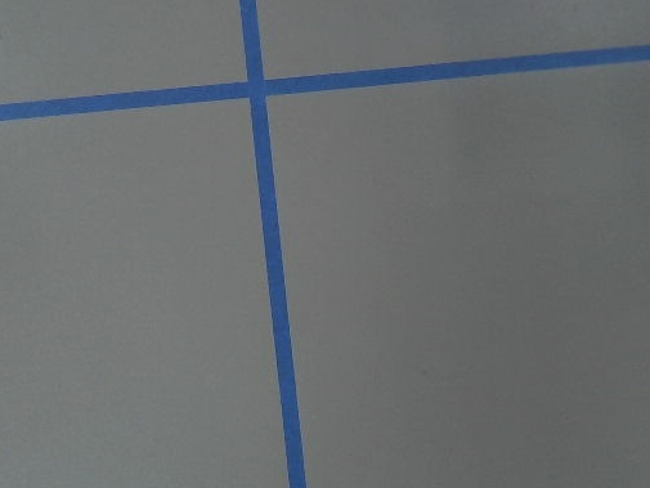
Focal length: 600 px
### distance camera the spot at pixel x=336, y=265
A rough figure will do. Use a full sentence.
From the viewpoint of this photo, the spot at pixel x=336, y=265 is 37 centimetres away.

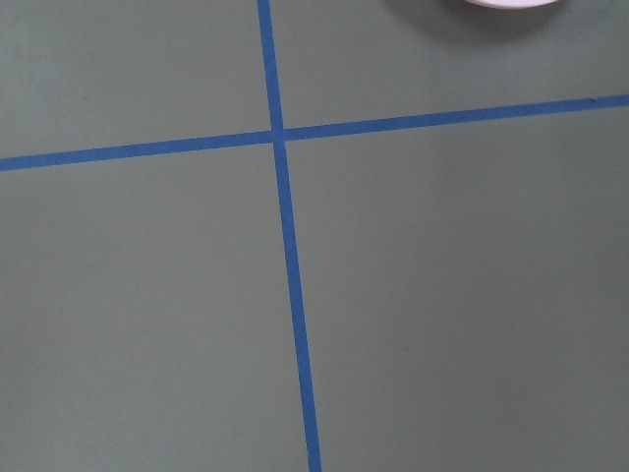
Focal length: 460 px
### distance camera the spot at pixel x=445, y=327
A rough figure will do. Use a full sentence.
From the viewpoint of this photo, the spot at pixel x=445, y=327 is 38 centimetres away.

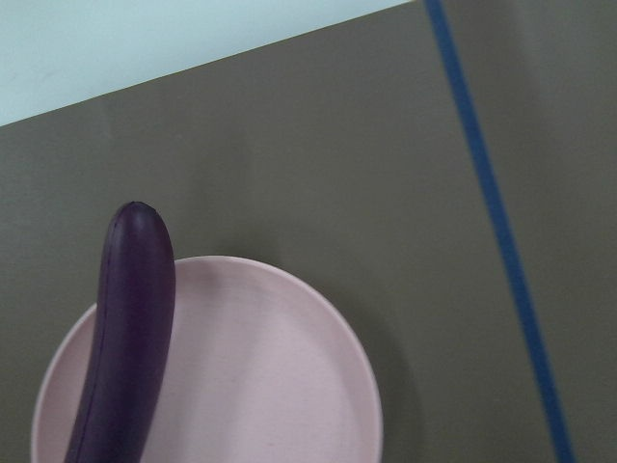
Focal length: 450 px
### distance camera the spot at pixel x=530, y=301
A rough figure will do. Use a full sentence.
From the viewpoint of this photo, the spot at pixel x=530, y=301 is 26 centimetres away.

